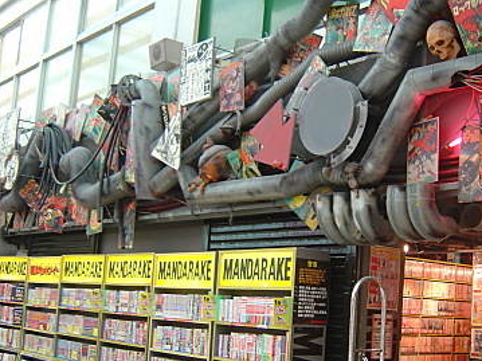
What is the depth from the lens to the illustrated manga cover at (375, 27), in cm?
466.0
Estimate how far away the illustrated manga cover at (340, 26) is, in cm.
521.9
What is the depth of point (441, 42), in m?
4.125
